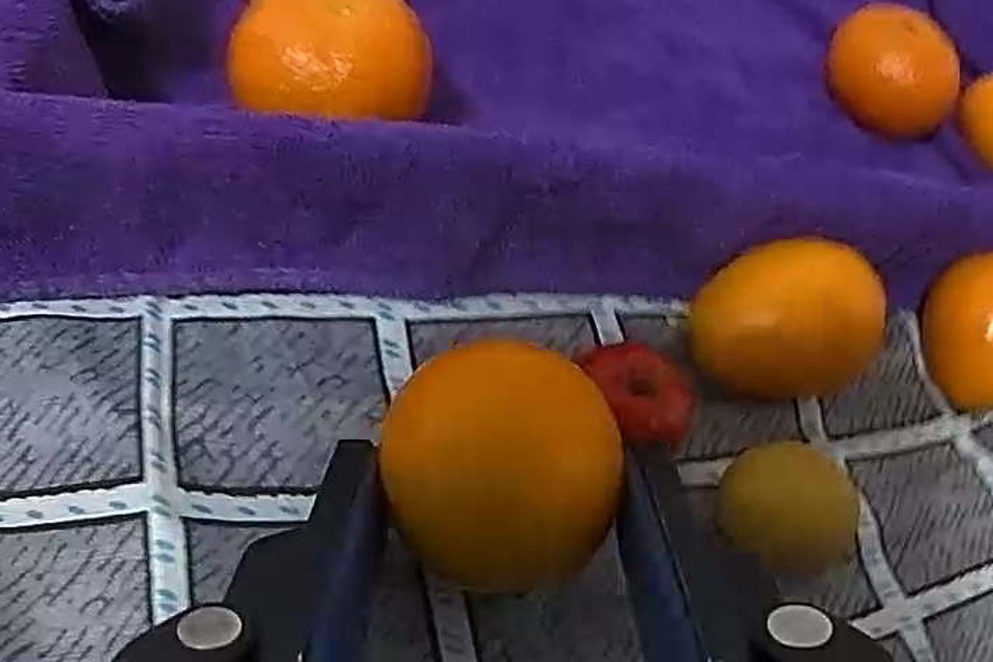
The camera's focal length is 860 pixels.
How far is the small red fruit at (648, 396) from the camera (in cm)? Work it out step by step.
Physical size: about 2.0 cm
Edges: (616, 344), (679, 445)
Size in pixels = sqrt((679 - 616)^2 + (445 - 344)^2) = 119 px
Depth = focal length * physical size / size in pixels = 860 * 2.0 / 119 = 14.5 cm
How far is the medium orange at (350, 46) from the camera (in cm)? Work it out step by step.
Physical size: about 3.9 cm
Edges: (230, 37), (429, 52)
Size in pixels = sqrt((429 - 230)^2 + (52 - 37)^2) = 200 px
Depth = focal length * physical size / size in pixels = 860 * 3.9 / 200 = 16.8 cm
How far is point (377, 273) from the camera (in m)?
0.15
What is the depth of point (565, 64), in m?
0.22
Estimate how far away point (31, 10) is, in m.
0.13
